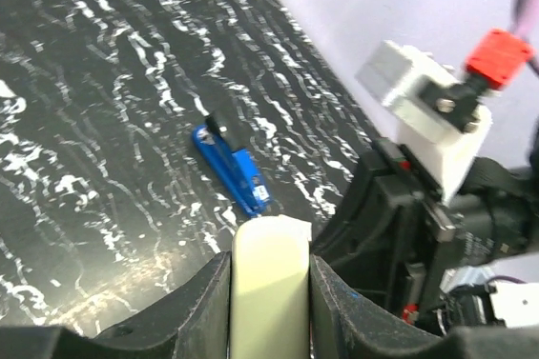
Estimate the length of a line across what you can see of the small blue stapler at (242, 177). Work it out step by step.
Actual size ≈ 15.3 cm
Opposite edges: (204, 124), (265, 208)
Size in the image = √((265 − 204)² + (208 − 124)²) = 104 px
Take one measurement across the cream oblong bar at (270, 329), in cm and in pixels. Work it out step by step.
Actual size ≈ 2.6 cm
Opposite edges: (230, 329), (308, 329)
Size in the image = 308 − 230 = 78 px
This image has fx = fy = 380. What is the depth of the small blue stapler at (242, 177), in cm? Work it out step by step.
Distance = focal length × actual size ÷ size in the image = 380 × 15.3 ÷ 104 = 55.9 cm
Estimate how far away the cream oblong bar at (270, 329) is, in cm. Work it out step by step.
Distance = focal length × actual size ÷ size in the image = 380 × 2.6 ÷ 78 = 12.7 cm
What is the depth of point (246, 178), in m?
0.50
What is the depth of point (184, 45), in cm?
60.0
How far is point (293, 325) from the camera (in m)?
0.12
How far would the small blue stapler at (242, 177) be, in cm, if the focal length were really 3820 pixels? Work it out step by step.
Distance = focal length × actual size ÷ size in the image = 3820 × 15.3 ÷ 104 = 562.0 cm
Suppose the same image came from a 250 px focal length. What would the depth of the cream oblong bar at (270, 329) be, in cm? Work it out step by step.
Distance = focal length × actual size ÷ size in the image = 250 × 2.6 ÷ 78 = 8.3 cm
